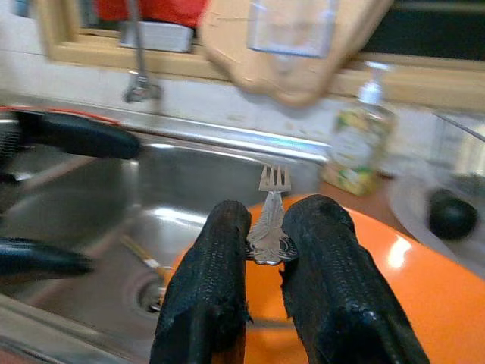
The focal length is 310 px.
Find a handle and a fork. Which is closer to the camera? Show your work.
Handle: pixel (76, 134), depth ≈ 17.9 cm
Fork: pixel (270, 246), depth ≈ 9.2 cm
Depths: 9.2 < 17.9
Closer to the camera: fork
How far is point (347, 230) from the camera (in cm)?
7.7
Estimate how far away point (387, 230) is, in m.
0.250
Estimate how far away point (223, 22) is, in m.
0.533
